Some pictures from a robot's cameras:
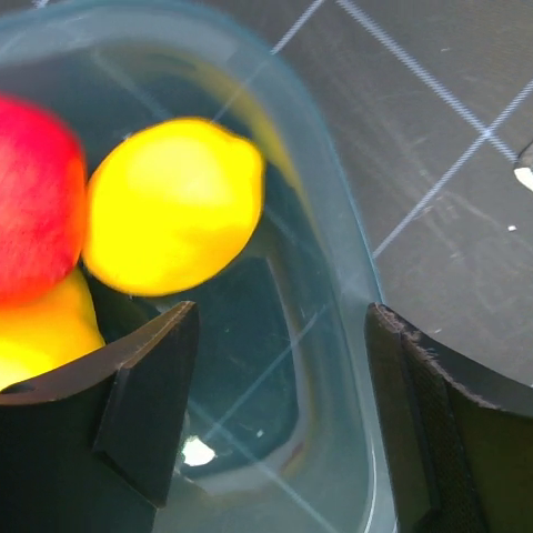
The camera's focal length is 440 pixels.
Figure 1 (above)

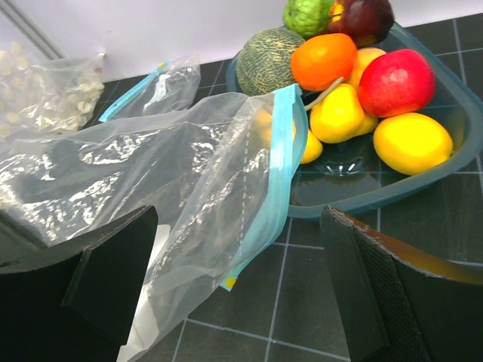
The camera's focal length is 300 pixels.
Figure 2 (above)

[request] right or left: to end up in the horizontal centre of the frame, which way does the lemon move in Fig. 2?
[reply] Left.
